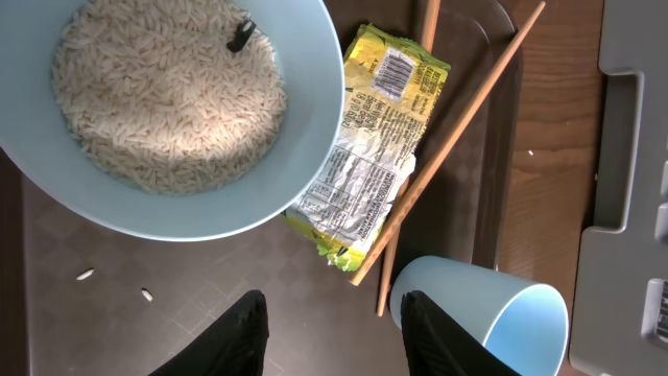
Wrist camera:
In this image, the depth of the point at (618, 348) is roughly 334 mm.
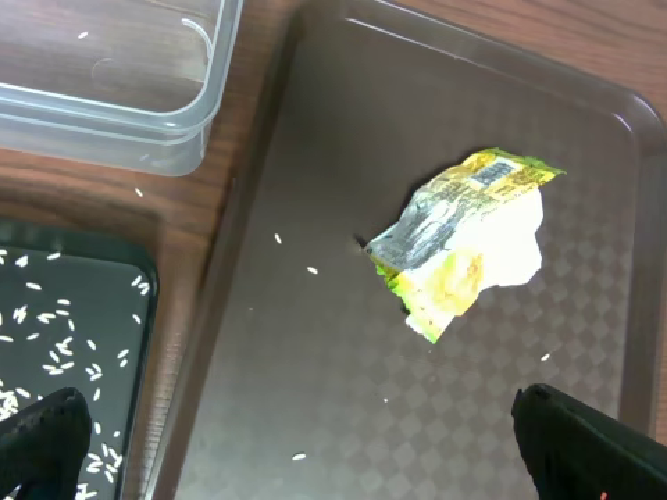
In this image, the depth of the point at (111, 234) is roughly 255 mm.
